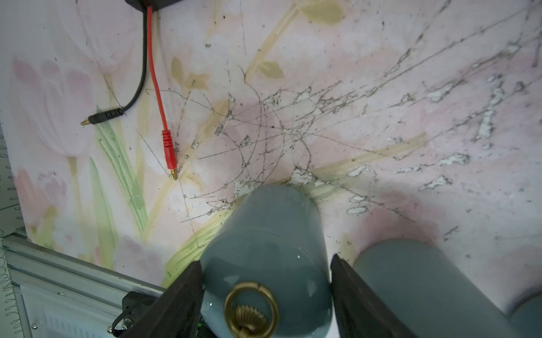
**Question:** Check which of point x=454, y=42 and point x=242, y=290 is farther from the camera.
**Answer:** Point x=454, y=42.

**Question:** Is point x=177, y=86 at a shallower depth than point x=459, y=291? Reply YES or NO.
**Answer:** NO.

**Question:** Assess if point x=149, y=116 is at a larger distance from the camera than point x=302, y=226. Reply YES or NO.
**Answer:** YES.

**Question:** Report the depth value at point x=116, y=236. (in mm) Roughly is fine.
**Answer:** Approx. 221 mm.

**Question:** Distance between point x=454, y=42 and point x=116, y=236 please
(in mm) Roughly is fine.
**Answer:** Approx. 345 mm.

